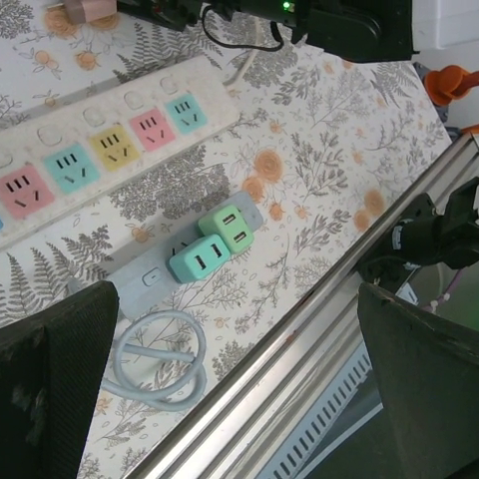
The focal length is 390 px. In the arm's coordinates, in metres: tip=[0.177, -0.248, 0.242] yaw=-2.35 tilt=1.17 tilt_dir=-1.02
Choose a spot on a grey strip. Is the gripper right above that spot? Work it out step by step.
Grey strip: pixel (142, 284)
Going straight down, the gripper lands at: (106, 314)
Offset right in the image ≈ 0.021 m
Offset up in the image ≈ 0.025 m
Image right, in the arm's axes = (cos(yaw), sin(yaw)) = (cos(-2.35), sin(-2.35)) = (-0.703, -0.711)
Image up, in the arm's axes = (-sin(yaw), cos(yaw)) = (0.711, -0.703)
Move = offset right × image right + offset up × image up = 0.021 × (-0.703, -0.711) + 0.025 × (0.711, -0.703) = (0.003, -0.033) m
New position = tip + move = (0.177, -0.248) + (0.003, -0.033) = (0.180, -0.281) m
Length of the move = √(0.003² + (-0.033)²) = 0.033 m
Lined up (within 0.02 m)? 0.033 ≥ 0.02, so no
